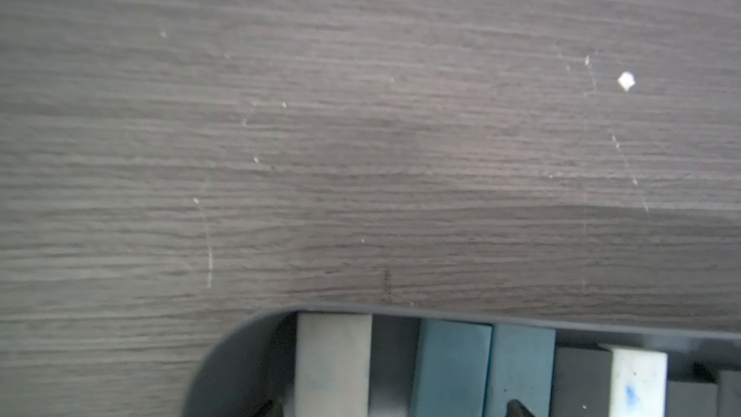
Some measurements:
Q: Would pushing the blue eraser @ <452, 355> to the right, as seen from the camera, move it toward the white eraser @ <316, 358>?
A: no
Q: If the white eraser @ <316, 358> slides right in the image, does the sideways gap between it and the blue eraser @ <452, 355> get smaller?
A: yes
